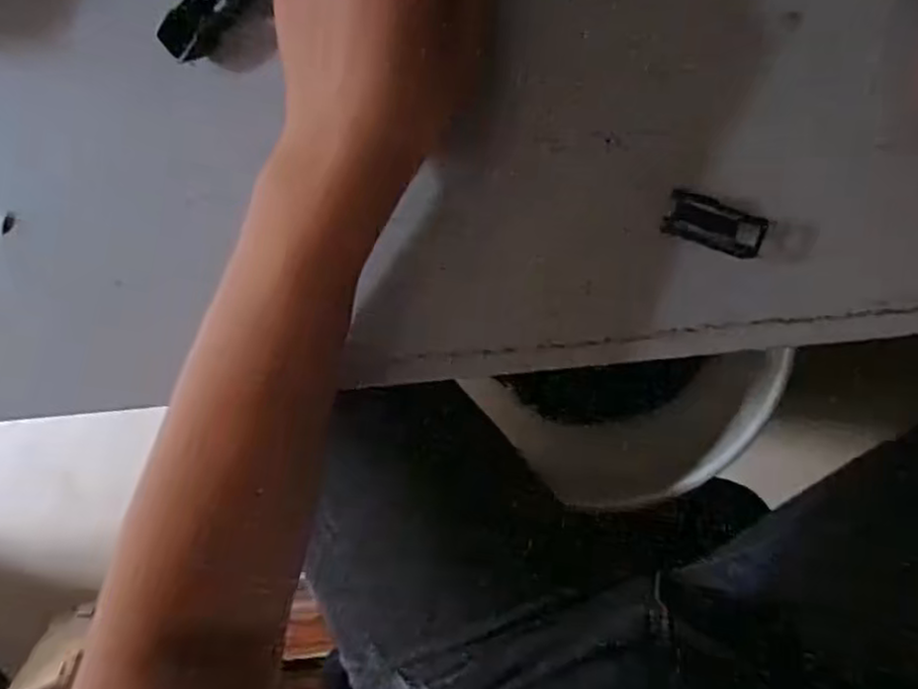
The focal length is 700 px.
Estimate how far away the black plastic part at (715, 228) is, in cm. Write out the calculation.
Opposite edges: (668, 209), (764, 242)
Actual span ≈ 4.2 cm
Span in the image = √((764 - 668)² + (242 - 209)²) = 102 px
Depth = focal length × actual span / span in the image = 700 × 4.2 / 102 = 28.8 cm
